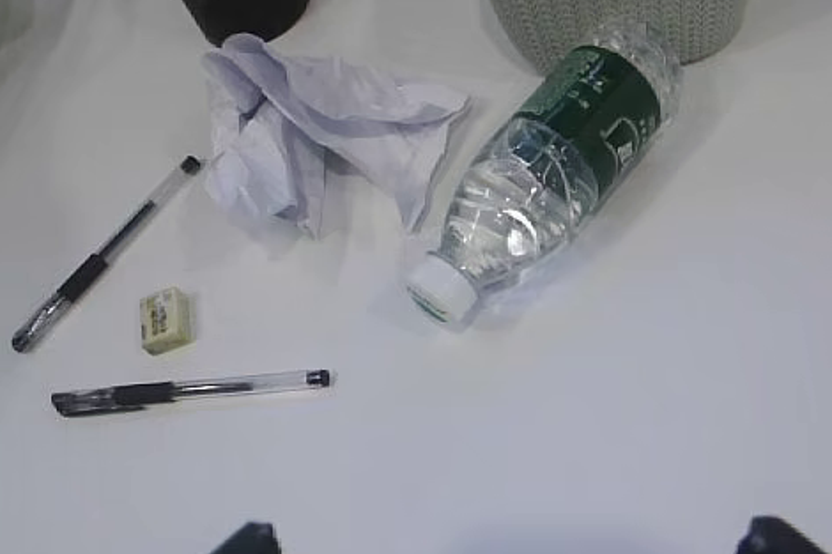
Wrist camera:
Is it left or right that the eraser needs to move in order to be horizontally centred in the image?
right
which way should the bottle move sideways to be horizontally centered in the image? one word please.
left
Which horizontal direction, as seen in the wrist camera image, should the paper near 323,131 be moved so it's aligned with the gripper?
right
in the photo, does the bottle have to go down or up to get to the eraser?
down
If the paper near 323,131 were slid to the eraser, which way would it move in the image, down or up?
down
